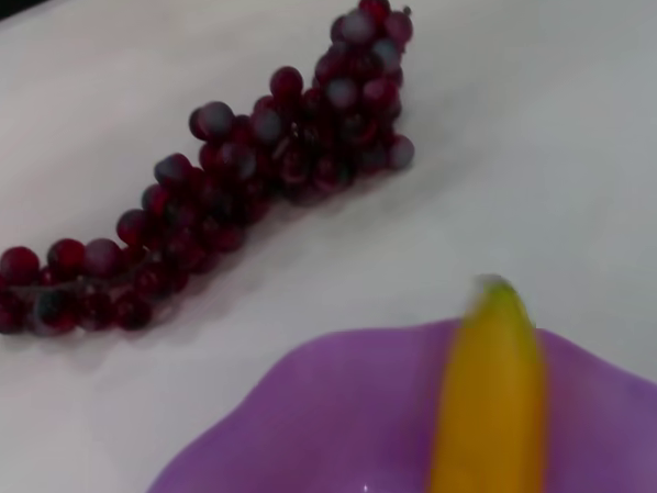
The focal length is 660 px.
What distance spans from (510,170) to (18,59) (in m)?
0.336

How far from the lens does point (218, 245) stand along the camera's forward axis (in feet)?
1.056

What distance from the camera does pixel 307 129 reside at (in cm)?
33.3

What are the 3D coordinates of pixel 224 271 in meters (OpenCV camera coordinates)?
(-0.052, 0.013, 0.334)

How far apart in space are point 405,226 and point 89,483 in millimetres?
187

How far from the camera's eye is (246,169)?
0.319 meters

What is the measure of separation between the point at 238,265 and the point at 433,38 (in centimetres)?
21.2

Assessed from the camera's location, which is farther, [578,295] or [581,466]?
[578,295]

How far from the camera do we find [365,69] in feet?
1.057

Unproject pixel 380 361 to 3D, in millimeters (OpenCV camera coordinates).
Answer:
(19, 43, 247)

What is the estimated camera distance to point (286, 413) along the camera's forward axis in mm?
241

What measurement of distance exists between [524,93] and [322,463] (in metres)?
0.259

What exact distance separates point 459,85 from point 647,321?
18.3cm

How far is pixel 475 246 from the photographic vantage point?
13.09 inches

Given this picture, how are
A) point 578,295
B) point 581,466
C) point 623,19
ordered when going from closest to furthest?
point 581,466 → point 578,295 → point 623,19

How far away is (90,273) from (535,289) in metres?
0.207

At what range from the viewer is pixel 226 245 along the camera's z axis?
324 millimetres

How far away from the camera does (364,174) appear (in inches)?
14.36

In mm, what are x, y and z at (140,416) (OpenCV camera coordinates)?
(-81, 73, 290)

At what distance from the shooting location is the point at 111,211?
0.366 metres

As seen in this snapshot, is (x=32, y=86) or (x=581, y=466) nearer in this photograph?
(x=581, y=466)

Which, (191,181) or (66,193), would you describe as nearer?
(191,181)

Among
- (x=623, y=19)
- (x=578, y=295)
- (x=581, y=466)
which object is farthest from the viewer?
(x=623, y=19)
